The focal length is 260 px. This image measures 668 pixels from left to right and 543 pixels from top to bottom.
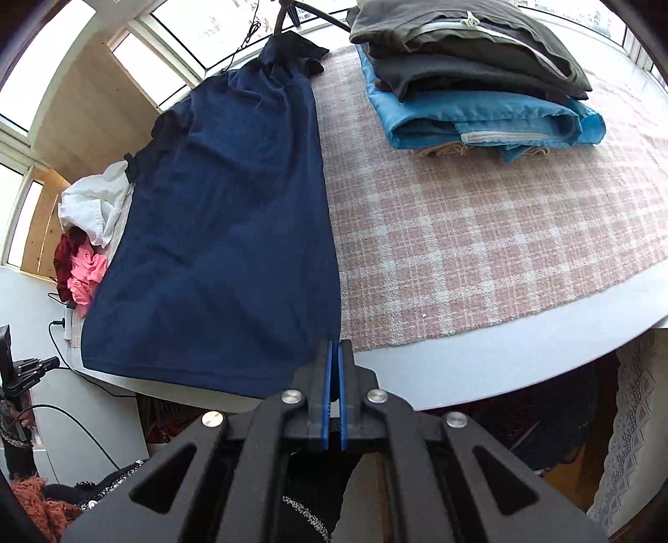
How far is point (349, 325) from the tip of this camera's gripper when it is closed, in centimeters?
12.0

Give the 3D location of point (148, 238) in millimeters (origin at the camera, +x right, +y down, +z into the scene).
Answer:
(-322, -69, 358)

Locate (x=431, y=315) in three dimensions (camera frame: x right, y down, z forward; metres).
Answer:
(0.090, 0.034, 0.226)

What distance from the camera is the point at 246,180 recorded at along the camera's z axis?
31.8cm

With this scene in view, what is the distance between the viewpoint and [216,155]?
344 millimetres

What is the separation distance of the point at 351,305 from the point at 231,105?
0.43 metres

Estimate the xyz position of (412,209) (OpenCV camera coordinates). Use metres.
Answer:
(0.080, -0.071, 0.252)

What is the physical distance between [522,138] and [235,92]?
1.623 ft

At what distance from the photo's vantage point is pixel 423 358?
0.724 feet

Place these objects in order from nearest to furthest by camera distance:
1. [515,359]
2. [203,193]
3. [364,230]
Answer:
[515,359] → [364,230] → [203,193]

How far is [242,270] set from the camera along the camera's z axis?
27.7cm

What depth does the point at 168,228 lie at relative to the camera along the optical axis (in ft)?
1.14

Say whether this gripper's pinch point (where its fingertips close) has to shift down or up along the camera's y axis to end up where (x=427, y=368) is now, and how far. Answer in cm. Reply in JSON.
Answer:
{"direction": "down", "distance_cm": 4.7}

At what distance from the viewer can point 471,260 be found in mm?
223

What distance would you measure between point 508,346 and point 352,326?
0.512 ft

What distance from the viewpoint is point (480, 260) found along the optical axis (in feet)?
0.72

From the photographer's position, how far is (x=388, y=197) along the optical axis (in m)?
0.26

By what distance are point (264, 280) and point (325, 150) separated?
0.18 metres

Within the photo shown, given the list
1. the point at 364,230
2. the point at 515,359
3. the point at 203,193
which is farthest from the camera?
the point at 203,193

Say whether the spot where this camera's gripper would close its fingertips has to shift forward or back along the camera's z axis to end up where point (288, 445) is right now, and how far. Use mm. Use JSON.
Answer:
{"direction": "back", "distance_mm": 60}

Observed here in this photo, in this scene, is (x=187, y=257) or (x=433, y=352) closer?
(x=433, y=352)

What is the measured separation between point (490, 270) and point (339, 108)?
0.967 feet

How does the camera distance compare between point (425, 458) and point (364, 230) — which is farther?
point (364, 230)

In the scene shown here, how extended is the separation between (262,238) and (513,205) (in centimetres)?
28.3

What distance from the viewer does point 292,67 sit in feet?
1.13

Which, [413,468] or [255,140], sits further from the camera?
[255,140]

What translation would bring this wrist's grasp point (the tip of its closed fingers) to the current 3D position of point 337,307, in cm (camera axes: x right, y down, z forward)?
(0.2, -0.8, 12.3)
